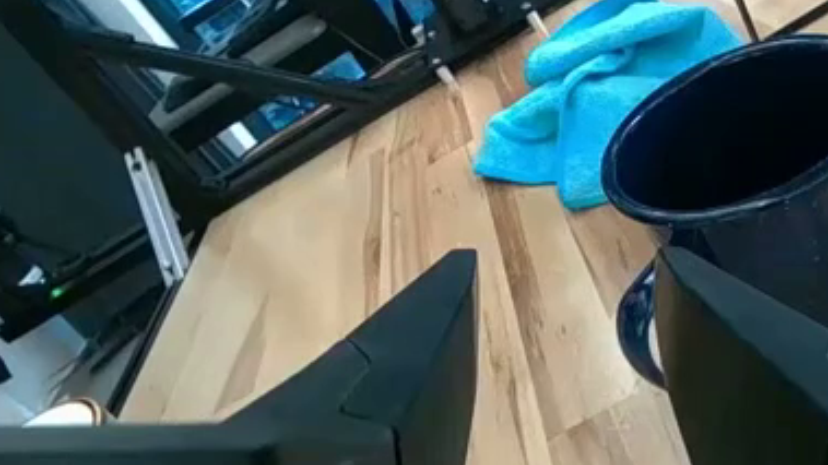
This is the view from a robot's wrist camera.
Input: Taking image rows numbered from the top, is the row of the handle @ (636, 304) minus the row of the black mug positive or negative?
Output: Positive
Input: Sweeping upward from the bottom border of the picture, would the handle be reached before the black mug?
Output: Yes
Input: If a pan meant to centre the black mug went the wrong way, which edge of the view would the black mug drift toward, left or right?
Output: Right
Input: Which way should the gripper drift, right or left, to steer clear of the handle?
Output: Left
